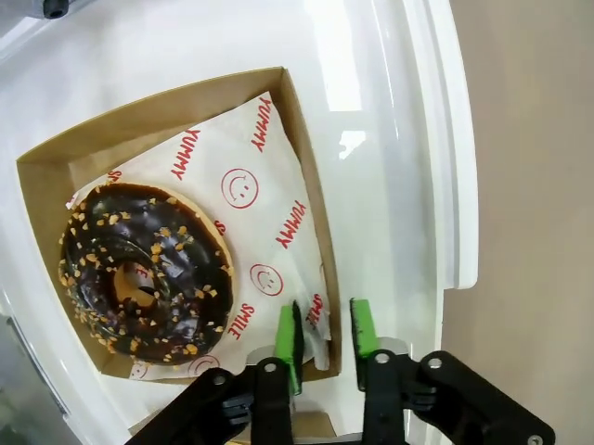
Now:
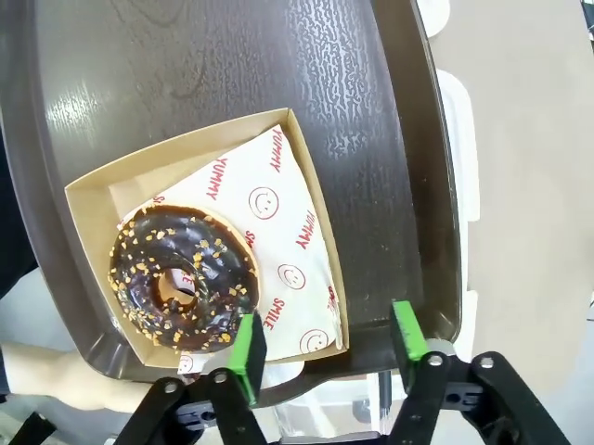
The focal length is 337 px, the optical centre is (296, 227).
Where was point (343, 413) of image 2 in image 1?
out of view
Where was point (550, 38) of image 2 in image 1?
out of view
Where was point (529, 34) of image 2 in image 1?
out of view
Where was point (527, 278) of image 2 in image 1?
[560, 368]
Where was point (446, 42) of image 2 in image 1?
out of view
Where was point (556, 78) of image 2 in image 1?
out of view
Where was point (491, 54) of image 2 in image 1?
out of view
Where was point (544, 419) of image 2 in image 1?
on the gripper
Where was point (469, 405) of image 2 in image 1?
on the gripper
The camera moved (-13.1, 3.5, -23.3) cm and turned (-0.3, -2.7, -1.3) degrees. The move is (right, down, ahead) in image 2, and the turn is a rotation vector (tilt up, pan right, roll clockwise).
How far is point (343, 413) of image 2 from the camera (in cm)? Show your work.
Match in image 1: out of view, so can't triangulate
Depth by eye: about 49.6 cm
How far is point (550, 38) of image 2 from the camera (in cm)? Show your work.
Match in image 1: out of view, so can't triangulate
Depth by eye: about 30.0 cm
